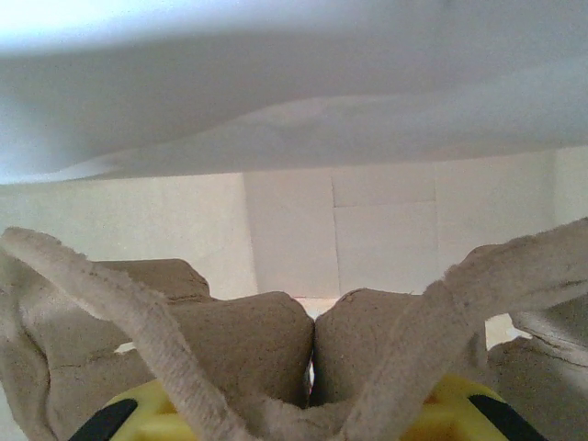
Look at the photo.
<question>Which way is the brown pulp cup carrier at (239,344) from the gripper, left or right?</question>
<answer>left</answer>
